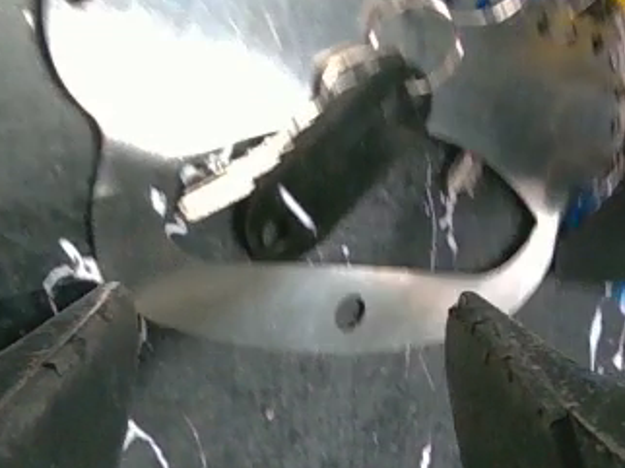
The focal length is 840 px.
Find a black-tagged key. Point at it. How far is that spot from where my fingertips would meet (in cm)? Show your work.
Where the fingertips would meet: pixel (285, 304), depth ~ 14.9 cm
Black-tagged key: pixel (363, 129), depth ~ 17.0 cm
Ahead = object depth - fingertip depth = 17.0 - 14.9 = 2.1 cm
Right of the fingertips ~ 1.5 cm
Down from the fingertips ~ -3.3 cm
Straight-line distance = sqrt(ahead**2 + right**2 + down**2) = sqrt(2.1**2 + 1.5**2 + (-3.3)**2) = 4.2 cm
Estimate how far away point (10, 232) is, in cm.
13.7
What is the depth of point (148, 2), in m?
0.142
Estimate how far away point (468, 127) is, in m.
0.188
